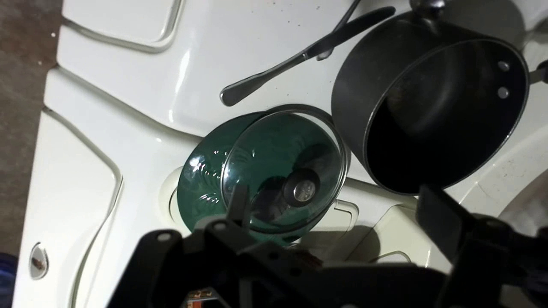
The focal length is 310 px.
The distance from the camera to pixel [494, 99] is 0.363m.
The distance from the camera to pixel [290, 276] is 0.082m.
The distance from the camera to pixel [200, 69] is 0.359m.
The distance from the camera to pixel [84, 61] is 0.383m.
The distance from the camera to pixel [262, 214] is 0.428m.
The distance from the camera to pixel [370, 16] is 0.357m.
